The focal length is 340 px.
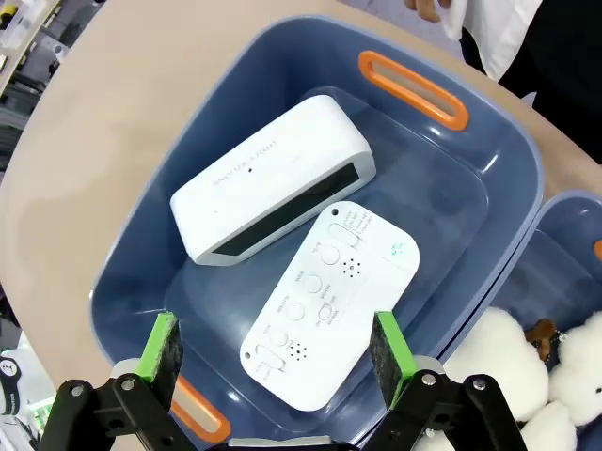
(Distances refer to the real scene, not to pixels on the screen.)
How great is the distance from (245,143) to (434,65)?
0.122 m

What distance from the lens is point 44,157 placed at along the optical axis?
40.4cm

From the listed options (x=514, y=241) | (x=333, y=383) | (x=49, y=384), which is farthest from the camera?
(x=49, y=384)

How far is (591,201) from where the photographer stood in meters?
0.138

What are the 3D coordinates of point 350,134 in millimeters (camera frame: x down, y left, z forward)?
(-56, -28, 191)

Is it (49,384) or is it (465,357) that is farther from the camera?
(49,384)

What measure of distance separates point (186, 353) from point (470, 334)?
22.6 cm

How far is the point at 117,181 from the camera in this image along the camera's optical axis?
0.347m

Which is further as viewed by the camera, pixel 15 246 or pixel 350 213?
pixel 15 246

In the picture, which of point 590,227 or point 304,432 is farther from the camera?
point 304,432

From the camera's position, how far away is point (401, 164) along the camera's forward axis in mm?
251

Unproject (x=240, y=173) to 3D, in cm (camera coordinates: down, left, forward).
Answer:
(-3.5, 3.7, 20.3)

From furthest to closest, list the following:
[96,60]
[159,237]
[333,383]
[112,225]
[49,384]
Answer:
[49,384]
[96,60]
[112,225]
[159,237]
[333,383]

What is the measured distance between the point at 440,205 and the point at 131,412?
232 millimetres

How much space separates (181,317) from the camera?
291 millimetres

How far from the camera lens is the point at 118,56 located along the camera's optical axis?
0.380 metres

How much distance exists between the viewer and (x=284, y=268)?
27.1 centimetres

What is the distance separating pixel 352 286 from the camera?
7.92 inches

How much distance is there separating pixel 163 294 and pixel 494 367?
0.268 metres

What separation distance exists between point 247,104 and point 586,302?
0.299m

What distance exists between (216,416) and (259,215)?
15.1 centimetres

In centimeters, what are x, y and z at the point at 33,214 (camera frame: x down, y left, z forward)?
(-2.5, 39.9, 39.6)

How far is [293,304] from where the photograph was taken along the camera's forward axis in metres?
0.209
